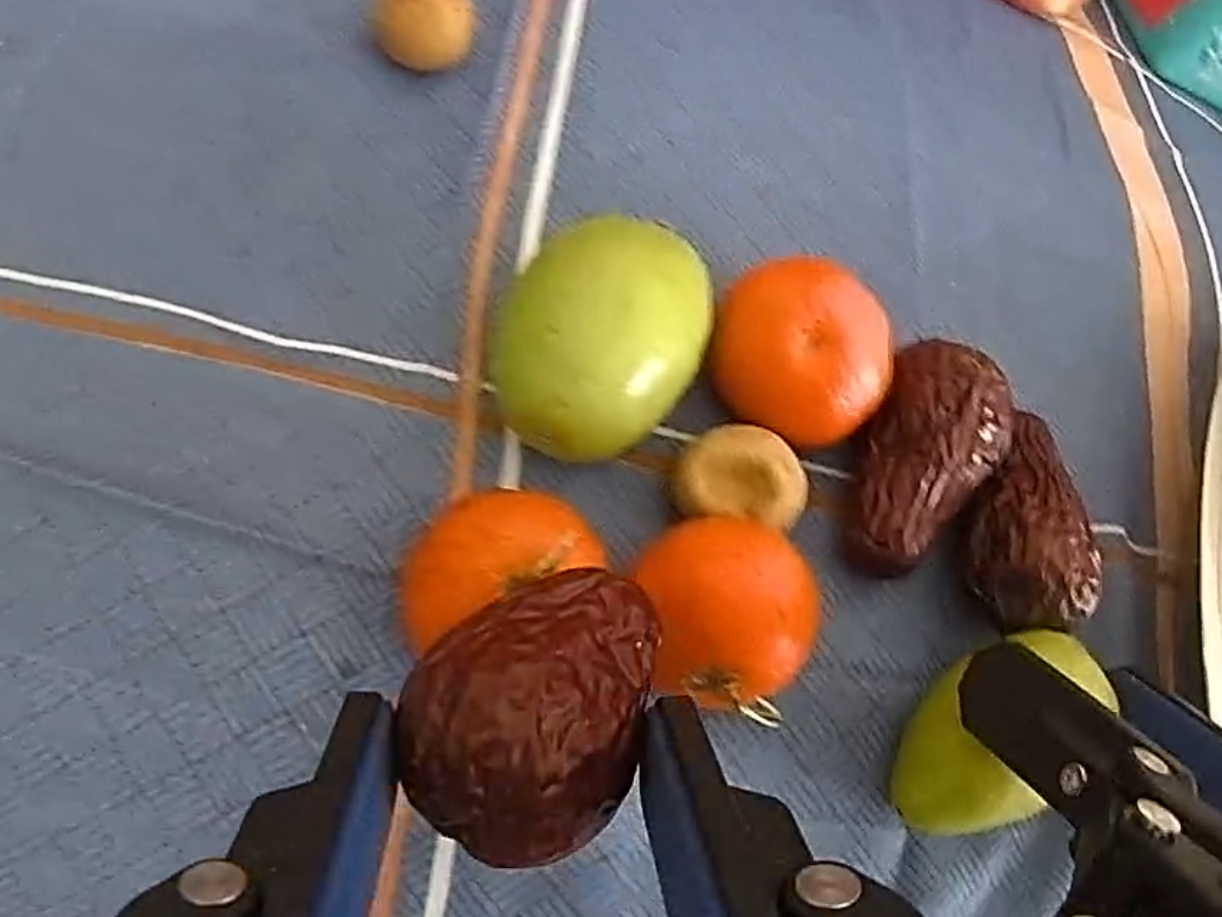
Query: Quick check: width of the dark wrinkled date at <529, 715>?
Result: 4.2 centimeters.
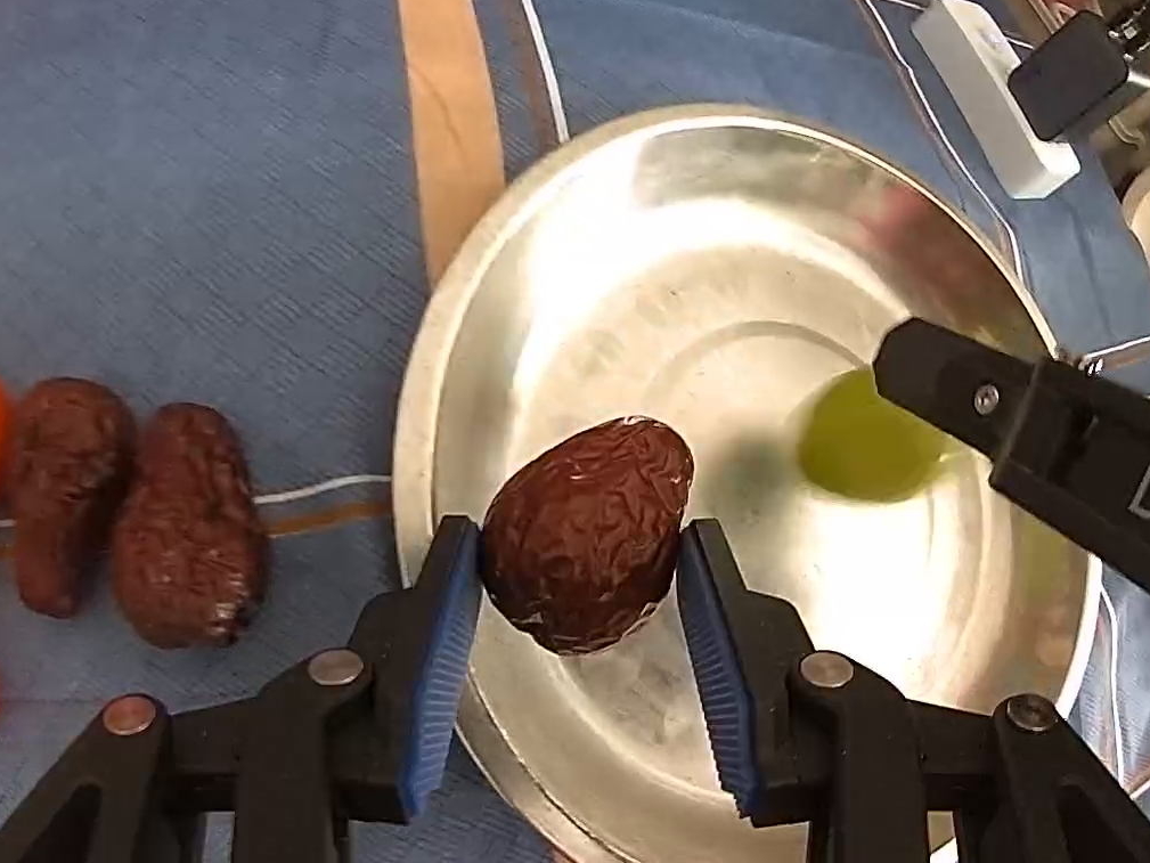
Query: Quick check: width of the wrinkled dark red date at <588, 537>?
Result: 4.4 centimeters.
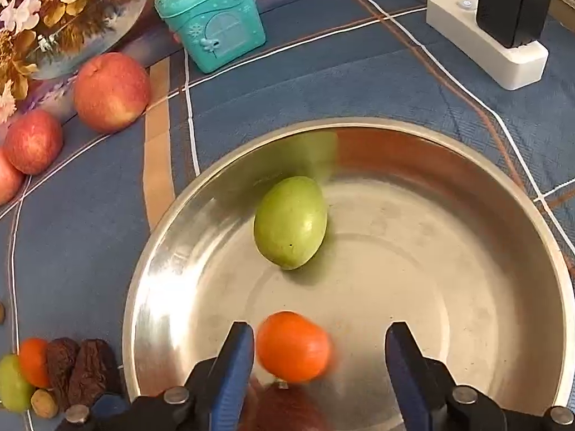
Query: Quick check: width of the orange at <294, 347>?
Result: 3.7 centimeters.
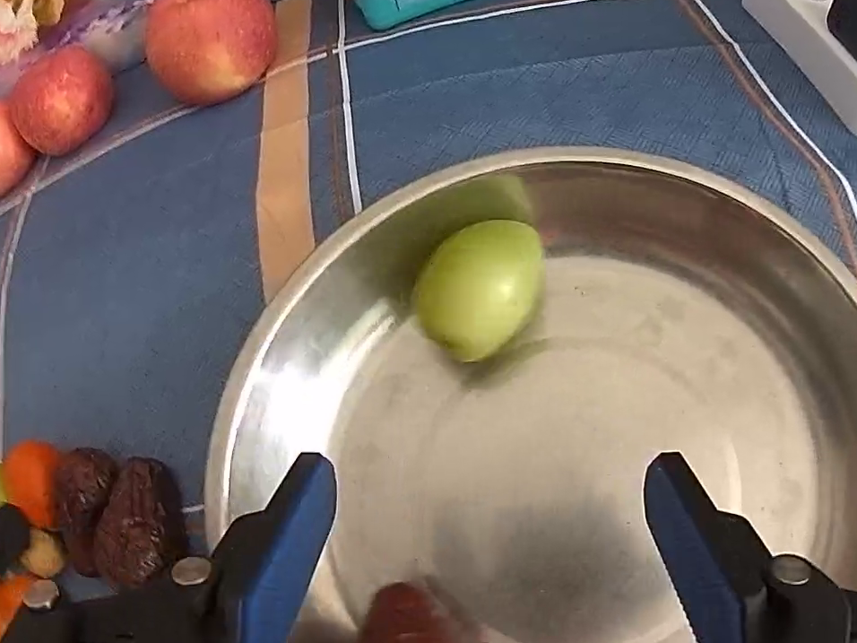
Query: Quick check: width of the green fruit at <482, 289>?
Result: 5.1 centimeters.
